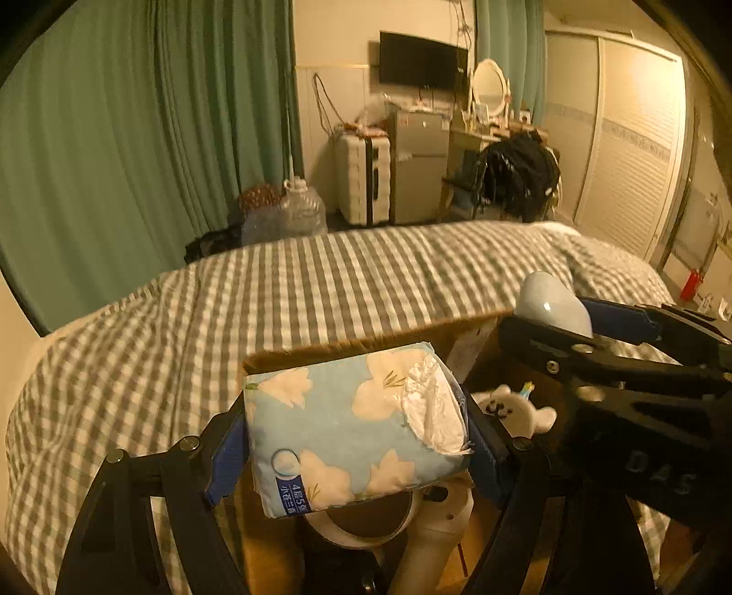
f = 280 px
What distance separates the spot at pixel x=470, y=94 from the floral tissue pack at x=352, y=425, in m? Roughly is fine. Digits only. 2.44
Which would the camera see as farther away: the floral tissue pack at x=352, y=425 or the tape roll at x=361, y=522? tape roll
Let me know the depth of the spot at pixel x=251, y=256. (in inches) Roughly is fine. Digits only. 15
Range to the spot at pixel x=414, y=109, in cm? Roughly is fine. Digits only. 141
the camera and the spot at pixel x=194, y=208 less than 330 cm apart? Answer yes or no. yes
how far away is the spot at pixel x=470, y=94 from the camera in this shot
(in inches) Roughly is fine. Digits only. 61
